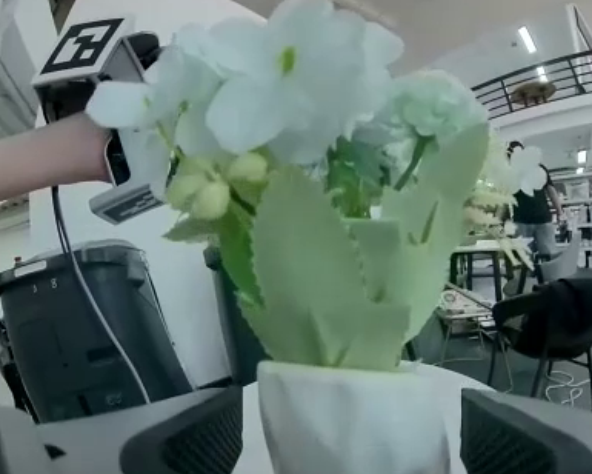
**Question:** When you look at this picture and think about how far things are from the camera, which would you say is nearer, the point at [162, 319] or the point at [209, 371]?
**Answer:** point at [162, 319]

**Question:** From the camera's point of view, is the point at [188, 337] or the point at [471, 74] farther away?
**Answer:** point at [471, 74]

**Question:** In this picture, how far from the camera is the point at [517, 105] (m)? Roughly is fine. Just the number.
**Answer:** 2.9

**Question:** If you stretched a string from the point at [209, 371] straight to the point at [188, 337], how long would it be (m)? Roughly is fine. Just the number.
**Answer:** 0.3

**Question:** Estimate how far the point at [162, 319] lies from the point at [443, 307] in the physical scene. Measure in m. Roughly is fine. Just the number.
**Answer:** 1.4

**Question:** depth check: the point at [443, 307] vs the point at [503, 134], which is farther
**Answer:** point at [503, 134]

